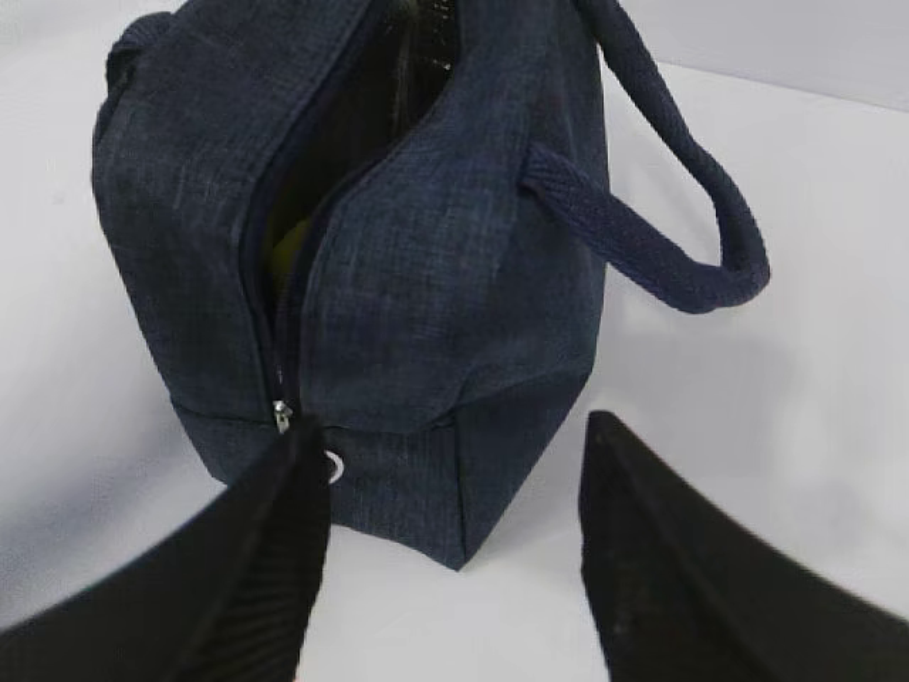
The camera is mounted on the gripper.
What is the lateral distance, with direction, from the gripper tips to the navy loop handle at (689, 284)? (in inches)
2.7 inches to the right, approximately.

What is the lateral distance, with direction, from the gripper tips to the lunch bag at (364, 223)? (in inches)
0.8 inches to the left, approximately.

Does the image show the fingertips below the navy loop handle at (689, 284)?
Yes.

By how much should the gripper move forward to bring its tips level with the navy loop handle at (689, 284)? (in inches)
Approx. 3.1 inches.

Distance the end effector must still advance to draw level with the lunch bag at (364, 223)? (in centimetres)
The lunch bag at (364, 223): 7.3 centimetres.

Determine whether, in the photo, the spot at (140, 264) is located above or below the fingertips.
In the photo, the spot at (140, 264) is above the fingertips.

